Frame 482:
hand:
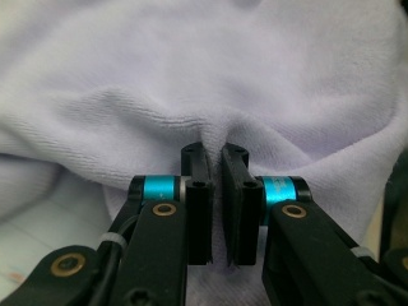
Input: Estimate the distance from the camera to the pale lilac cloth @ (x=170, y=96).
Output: 16.7 centimetres
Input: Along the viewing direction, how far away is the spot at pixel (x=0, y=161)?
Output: 13.3 centimetres
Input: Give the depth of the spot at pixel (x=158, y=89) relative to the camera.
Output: 17.2 centimetres
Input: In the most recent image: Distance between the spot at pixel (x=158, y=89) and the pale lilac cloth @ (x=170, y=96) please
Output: 1.0 centimetres
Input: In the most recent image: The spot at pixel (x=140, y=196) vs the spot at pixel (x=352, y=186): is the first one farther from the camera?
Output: nope
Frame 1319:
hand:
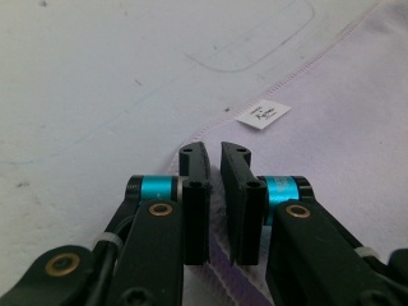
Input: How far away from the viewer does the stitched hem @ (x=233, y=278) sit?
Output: 8.9 centimetres
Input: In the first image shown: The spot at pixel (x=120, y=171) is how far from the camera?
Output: 11.3 centimetres
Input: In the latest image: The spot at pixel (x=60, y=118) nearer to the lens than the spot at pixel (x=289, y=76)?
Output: yep
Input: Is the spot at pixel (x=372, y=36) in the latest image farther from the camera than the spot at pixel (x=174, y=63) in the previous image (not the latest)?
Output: yep
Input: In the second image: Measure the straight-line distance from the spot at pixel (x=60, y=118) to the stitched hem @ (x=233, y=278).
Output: 11.5 centimetres
